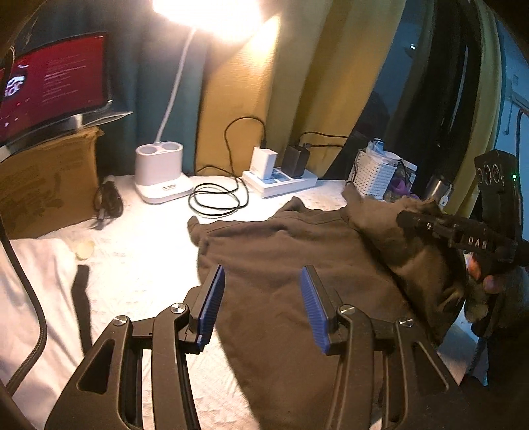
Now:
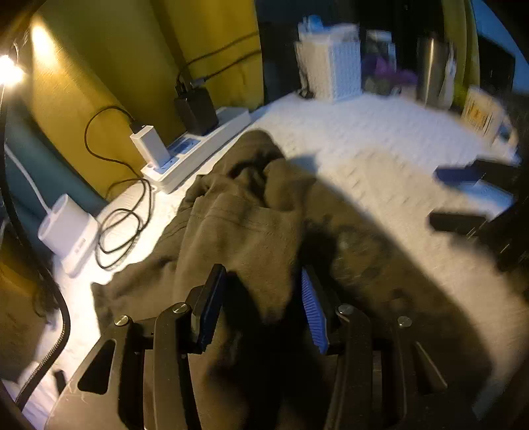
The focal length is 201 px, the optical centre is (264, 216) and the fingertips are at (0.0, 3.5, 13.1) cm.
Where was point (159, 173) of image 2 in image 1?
[263, 182]
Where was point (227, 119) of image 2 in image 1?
[306, 176]
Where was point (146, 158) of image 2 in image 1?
[254, 167]
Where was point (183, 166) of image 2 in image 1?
[278, 187]
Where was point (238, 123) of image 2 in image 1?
[310, 182]
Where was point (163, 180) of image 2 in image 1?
[265, 187]
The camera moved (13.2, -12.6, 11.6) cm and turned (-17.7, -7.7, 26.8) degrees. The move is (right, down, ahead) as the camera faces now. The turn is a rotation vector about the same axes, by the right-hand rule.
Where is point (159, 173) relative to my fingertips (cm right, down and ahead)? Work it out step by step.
Match in image 1: (263, 182)
Lens distortion: too large to triangulate
Depth ≈ 24.1 cm
Right of the camera ≈ -14.0 cm
Down from the camera ≈ -5.8 cm
Offset = (right, down, depth) - fingertips = (-14.0, -5.8, 24.1) - (0.0, 3.5, 13.1) = (-14.0, -9.3, 11.0) cm
Would the fingertips close on that exact spot? no
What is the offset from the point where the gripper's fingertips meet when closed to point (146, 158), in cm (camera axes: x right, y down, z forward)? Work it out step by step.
Match in image 1: (254, 167)
Lens distortion: too large to triangulate
Depth ≈ 24.7 cm
Right of the camera ≈ -17.1 cm
Down from the camera ≈ -8.3 cm
Offset = (right, down, depth) - fingertips = (-17.1, -8.3, 24.7) - (0.0, 3.5, 13.1) = (-17.1, -11.8, 11.6) cm
Would the fingertips close on that exact spot? no
